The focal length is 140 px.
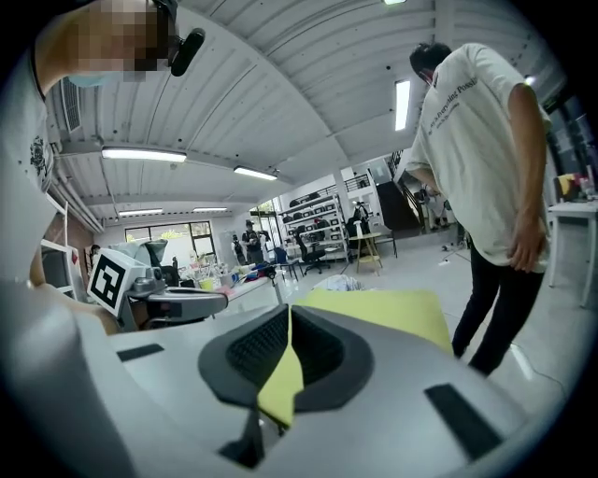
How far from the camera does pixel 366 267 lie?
267.1 centimetres

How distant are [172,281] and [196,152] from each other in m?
2.385

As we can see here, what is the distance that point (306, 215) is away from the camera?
159.50 inches

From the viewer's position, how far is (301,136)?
2316mm

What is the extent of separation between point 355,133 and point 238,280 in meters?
3.335

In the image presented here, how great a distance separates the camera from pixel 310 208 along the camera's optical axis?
4266 mm

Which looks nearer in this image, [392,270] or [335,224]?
[392,270]

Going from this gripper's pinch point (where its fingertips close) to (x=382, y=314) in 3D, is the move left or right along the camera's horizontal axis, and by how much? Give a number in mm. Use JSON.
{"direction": "right", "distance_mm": 338}

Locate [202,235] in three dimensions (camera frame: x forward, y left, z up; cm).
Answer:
(469.6, 326.2, 12.3)

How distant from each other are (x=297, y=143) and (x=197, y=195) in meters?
3.123

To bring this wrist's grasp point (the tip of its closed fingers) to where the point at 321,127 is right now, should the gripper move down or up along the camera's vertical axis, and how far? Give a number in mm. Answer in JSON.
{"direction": "up", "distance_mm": 1895}

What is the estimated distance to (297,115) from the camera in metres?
1.756

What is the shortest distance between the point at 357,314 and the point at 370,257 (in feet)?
7.614

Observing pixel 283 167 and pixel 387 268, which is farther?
pixel 283 167

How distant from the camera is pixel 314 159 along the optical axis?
3.295 m

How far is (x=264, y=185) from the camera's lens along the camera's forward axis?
4218mm

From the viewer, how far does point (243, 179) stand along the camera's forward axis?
3515mm

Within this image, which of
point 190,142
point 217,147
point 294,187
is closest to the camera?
point 190,142

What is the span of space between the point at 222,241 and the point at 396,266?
5204 mm

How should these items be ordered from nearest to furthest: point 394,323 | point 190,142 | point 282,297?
1. point 394,323
2. point 282,297
3. point 190,142

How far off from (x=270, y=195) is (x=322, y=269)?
3029mm

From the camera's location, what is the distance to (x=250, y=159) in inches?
107.41

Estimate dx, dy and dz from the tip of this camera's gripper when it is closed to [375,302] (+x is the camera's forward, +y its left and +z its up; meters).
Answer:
(0.399, -0.356, -0.213)

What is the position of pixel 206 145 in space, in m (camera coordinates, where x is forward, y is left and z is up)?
(1.892, 1.403, 1.573)

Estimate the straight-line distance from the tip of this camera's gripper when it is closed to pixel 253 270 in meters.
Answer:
0.924

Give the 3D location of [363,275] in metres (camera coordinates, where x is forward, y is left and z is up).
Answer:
(2.301, -1.296, -0.657)

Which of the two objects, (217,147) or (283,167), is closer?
(217,147)
